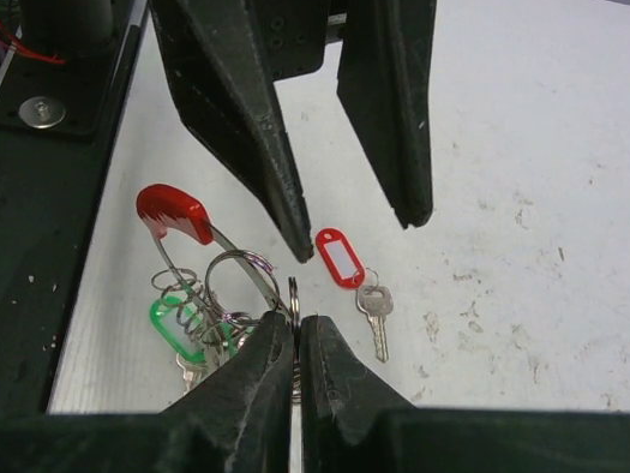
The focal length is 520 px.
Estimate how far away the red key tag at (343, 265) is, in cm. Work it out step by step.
Physical size ≈ 4.8 cm
Edge pixels: (323, 230), (356, 287)
Size in pixels = √((356 - 323)² + (287 - 230)²) = 66 px
Depth = focal length × physical size / size in pixels = 520 × 4.8 / 66 = 37.8 cm
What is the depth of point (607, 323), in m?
0.384
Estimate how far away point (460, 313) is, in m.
0.361
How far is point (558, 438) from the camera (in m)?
0.033
